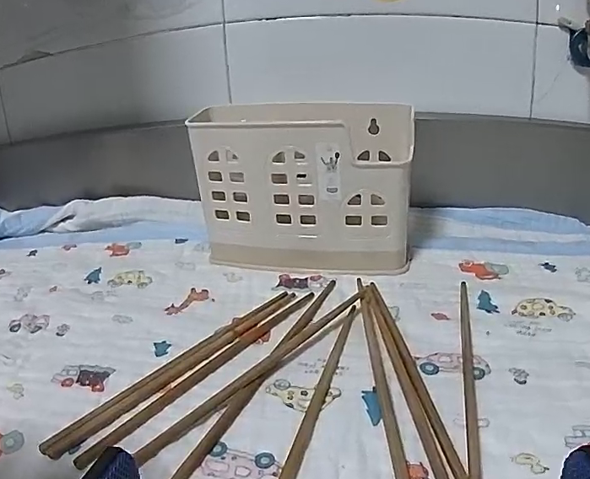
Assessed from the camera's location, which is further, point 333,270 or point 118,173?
point 118,173

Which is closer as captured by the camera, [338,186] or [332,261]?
[338,186]

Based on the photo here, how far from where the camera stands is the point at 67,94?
598 mm

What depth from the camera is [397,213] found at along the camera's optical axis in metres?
0.438

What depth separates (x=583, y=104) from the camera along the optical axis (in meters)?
0.497

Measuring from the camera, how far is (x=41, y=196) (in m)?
0.638

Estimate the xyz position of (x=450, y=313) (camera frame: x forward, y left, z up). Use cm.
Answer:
(40.1, -12.5, -5.8)

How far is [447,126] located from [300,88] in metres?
0.163

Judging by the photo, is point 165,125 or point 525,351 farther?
point 165,125

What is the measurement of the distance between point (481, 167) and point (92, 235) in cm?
45.1

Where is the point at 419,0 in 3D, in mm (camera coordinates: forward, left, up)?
(487, -122, 251)

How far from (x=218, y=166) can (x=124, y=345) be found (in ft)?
0.568

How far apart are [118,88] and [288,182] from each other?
289mm

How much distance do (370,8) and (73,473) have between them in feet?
1.616

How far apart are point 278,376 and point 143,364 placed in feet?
0.350

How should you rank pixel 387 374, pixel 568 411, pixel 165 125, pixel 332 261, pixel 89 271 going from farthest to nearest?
pixel 165 125, pixel 89 271, pixel 332 261, pixel 387 374, pixel 568 411

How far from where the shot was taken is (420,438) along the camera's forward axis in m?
0.291

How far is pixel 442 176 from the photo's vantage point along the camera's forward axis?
54.2 centimetres

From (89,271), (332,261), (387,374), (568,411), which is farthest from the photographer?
(89,271)

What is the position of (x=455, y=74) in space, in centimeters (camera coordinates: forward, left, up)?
(51.5, -16.5, 17.9)

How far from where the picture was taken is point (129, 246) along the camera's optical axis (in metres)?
0.558

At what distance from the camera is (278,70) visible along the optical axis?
1.799 ft

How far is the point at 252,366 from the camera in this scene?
1.213 ft
